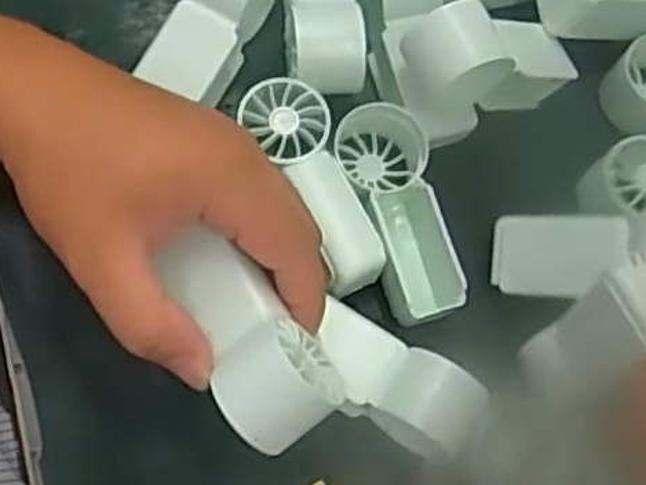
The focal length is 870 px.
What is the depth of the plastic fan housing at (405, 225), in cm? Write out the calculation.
Edge pixels: (364, 104), (440, 317)
Actual size ~ 9.8 cm
Size in the image = sqrt((440 - 364)**2 + (317 - 104)**2) = 226 px
Distance from the camera = focal length * actual size / size in the image = 870 * 9.8 / 226 = 37.7 cm
